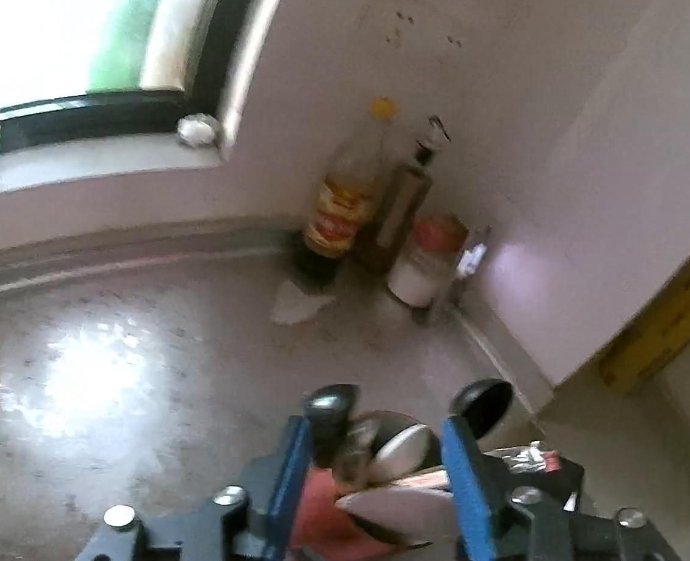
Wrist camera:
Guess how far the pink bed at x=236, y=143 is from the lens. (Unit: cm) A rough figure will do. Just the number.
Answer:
not found
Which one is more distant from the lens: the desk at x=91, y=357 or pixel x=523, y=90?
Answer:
pixel x=523, y=90
